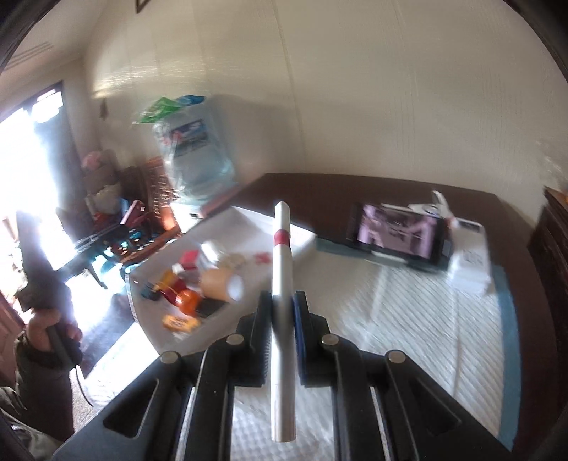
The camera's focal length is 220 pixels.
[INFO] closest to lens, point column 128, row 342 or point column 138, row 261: Point column 128, row 342.
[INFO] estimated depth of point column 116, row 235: 8.4 in.
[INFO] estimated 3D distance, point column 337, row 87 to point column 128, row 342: 32.3 in.
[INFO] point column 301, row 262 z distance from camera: 14.0 in.
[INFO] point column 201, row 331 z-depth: 9.6 in.
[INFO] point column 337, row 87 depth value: 21.4 in.
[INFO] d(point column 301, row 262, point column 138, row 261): 35.1 in.
